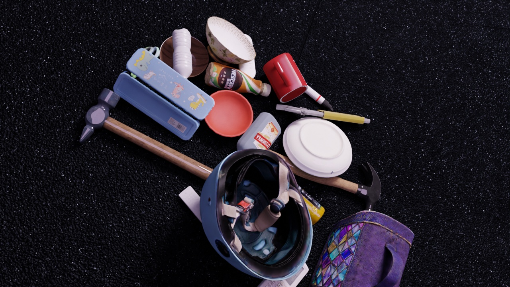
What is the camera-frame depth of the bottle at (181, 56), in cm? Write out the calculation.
Opposite edges: (183, 28), (184, 77)
Actual size across the view ≈ 11.7 cm
Apparent size = √((184 − 183)² + (77 − 28)²) = 49 px
Focal length ≈ 370 px
Distance = focal length × actual size ÷ apparent size = 370 × 11.7 ÷ 49 = 88.3 cm
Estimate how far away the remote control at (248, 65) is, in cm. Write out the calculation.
Opposite edges: (245, 34), (250, 77)
Actual size across the view ≈ 11.5 cm
Apparent size = √((250 − 245)² + (77 − 34)²) = 43 px
Distance = focal length × actual size ÷ apparent size = 370 × 11.5 ÷ 43 = 99.0 cm
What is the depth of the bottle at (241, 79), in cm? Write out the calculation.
Opposite edges: (205, 71), (270, 91)
Actual size across the view ≈ 17.0 cm
Apparent size = √((270 − 205)² + (91 − 71)²) = 68 px
Distance = focal length × actual size ÷ apparent size = 370 × 17.0 ÷ 68 = 92.5 cm
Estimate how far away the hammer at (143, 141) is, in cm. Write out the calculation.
Opposite edges: (82, 130), (212, 168)
Actual size across the view ≈ 30.1 cm
Apparent size = √((212 − 82)² + (168 − 130)²) = 135 px
Distance = focal length × actual size ÷ apparent size = 370 × 30.1 ÷ 135 = 82.5 cm
